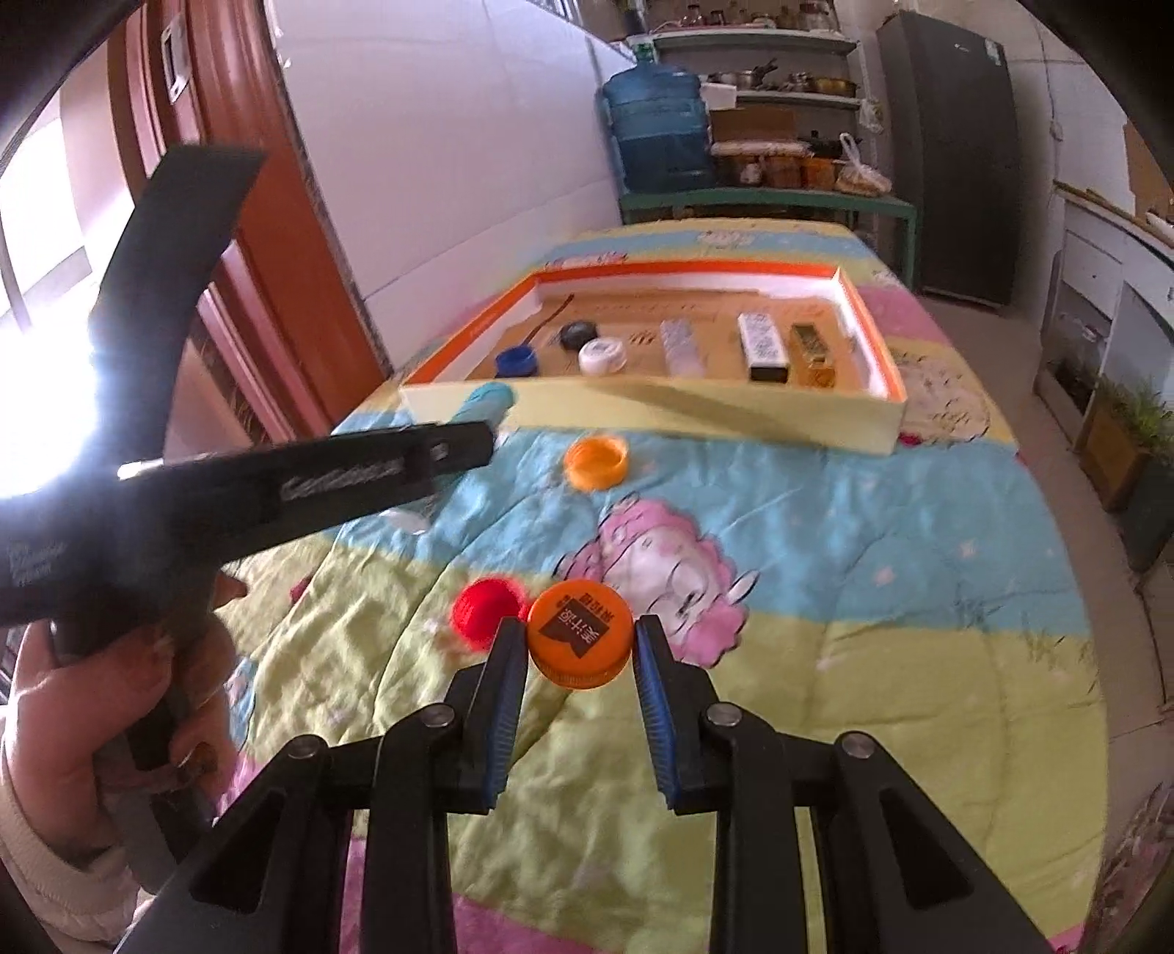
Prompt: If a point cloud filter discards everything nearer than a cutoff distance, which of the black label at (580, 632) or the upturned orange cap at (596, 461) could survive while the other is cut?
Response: the upturned orange cap

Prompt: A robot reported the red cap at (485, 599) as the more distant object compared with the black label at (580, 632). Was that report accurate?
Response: yes

